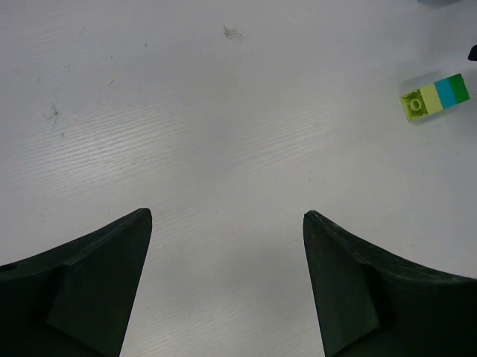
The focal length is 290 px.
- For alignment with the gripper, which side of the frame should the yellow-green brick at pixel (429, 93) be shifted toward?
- left
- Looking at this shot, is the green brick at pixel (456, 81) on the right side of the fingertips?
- yes
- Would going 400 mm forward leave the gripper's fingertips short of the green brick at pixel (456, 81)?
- no
